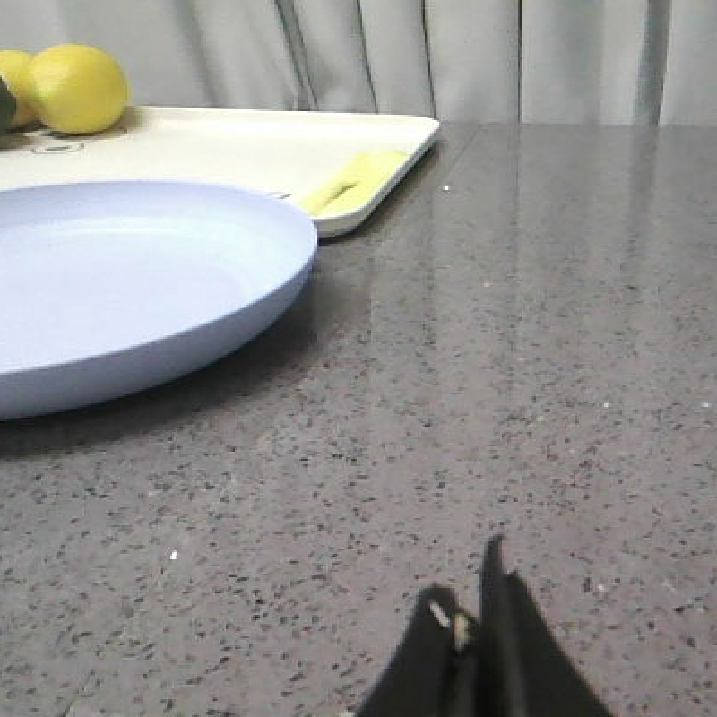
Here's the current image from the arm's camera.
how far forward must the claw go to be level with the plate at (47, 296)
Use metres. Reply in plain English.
Along the tool axis, the plate at (47, 296) sits beyond the tool tip by 0.286 m.

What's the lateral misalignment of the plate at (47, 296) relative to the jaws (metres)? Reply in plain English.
Relative to the jaws, the side-to-side position of the plate at (47, 296) is 0.187 m to the left.

